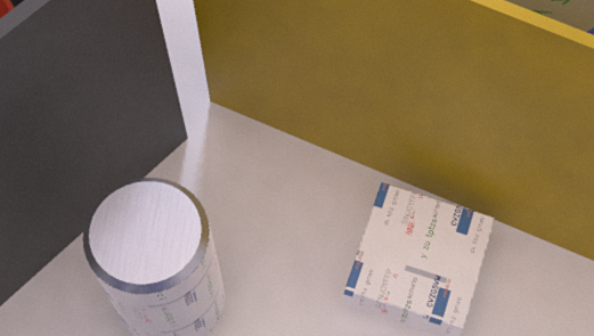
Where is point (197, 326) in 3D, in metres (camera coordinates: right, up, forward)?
(-0.060, -0.095, 0.573)

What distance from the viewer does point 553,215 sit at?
1.953ft

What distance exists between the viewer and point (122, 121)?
0.575 metres

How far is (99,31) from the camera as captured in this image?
1.622ft

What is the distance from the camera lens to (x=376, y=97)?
1.859ft

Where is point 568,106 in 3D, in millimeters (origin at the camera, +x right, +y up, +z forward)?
(142, 32, 486)

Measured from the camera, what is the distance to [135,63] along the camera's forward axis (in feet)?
1.779

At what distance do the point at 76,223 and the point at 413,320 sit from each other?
224mm

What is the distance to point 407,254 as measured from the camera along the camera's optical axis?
595 mm

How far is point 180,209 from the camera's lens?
0.509 m

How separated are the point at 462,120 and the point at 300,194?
0.145 meters

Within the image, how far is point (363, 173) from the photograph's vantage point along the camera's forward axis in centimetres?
65.2

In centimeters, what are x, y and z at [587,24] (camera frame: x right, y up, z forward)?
(16.9, 8.4, 54.2)

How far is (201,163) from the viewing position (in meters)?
0.655
